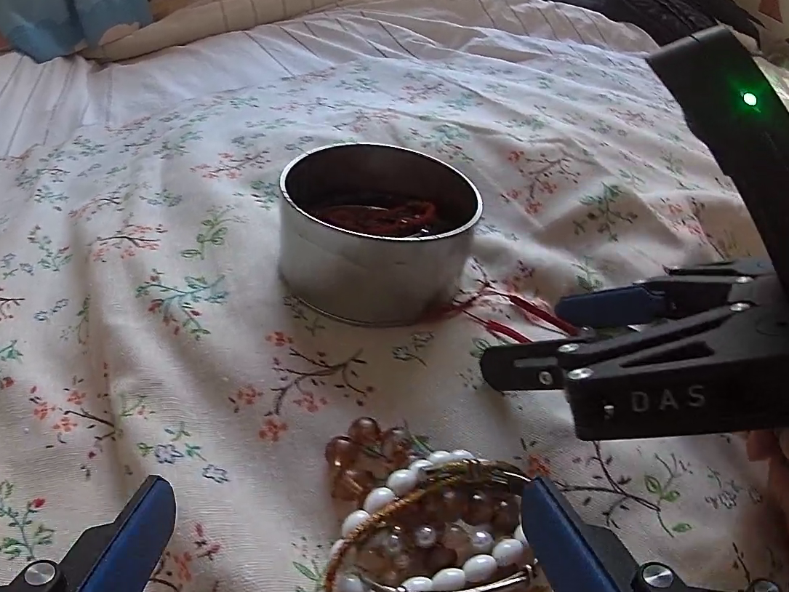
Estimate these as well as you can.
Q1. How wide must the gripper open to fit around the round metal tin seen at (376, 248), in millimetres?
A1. About 87 millimetres.

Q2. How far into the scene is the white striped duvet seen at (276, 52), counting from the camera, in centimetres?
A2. About 52.7 centimetres.

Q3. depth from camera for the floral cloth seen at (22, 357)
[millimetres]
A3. About 193 millimetres.

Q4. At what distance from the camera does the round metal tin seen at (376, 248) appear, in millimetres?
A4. About 175 millimetres.

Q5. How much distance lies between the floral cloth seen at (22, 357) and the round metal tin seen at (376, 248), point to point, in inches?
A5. About 7.4 inches.

